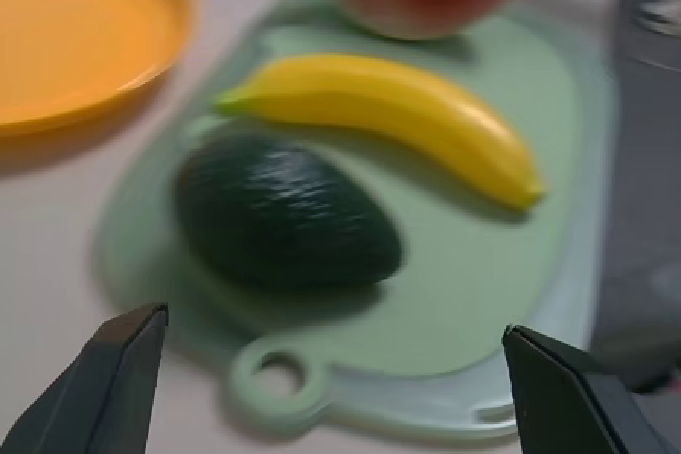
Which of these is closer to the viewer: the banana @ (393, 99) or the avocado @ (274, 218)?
The closer one is the avocado.
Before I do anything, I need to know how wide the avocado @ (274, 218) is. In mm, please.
About 53 mm, judging by the image.
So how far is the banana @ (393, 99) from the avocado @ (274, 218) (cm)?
Just about 12.4 cm.
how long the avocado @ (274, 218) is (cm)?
Maybe 8.2 cm.
